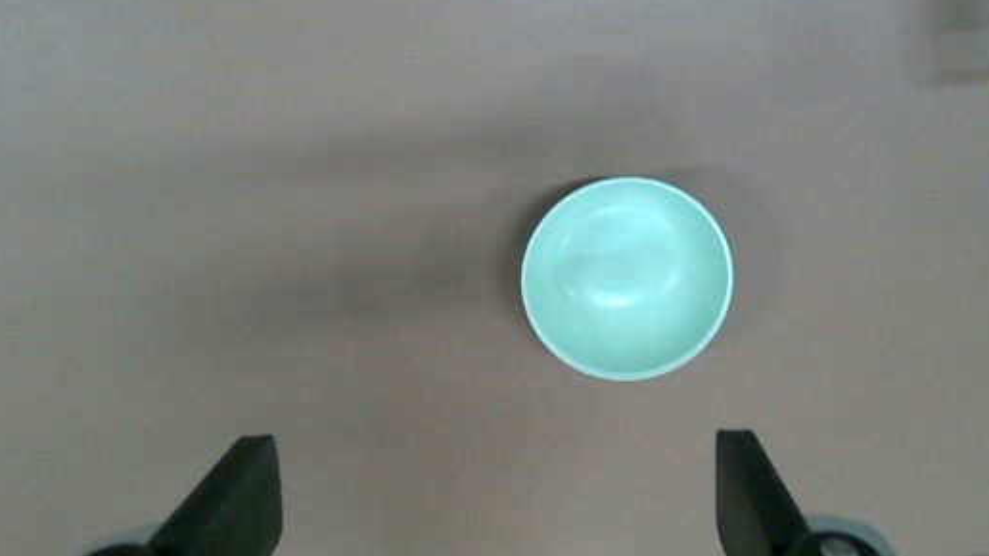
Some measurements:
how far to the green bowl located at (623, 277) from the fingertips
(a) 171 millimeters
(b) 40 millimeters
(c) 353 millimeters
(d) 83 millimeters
c
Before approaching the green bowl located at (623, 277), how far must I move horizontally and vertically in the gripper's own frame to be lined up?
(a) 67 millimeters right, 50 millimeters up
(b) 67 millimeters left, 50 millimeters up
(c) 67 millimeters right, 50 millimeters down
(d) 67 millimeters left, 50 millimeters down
c
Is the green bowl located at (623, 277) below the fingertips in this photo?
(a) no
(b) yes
a
